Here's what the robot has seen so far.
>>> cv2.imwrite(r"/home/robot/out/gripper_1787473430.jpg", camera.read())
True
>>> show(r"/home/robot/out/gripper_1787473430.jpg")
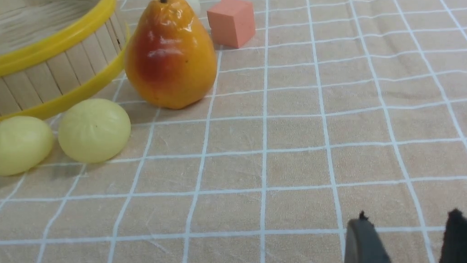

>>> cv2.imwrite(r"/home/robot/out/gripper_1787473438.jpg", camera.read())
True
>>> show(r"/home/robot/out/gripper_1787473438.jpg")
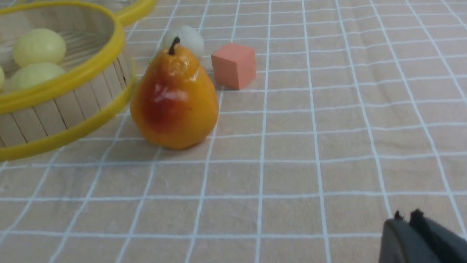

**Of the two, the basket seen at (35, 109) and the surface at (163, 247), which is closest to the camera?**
the surface at (163, 247)

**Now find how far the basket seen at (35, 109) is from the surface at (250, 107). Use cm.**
20.1 cm

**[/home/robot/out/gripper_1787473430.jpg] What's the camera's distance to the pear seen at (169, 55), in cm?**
32.8 cm

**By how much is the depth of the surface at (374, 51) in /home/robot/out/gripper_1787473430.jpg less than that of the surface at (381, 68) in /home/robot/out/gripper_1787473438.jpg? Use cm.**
6.4 cm

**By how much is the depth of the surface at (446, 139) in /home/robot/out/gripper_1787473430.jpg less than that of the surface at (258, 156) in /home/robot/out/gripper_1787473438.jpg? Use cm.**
6.9 cm

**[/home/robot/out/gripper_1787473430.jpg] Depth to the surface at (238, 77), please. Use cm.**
39.8 cm

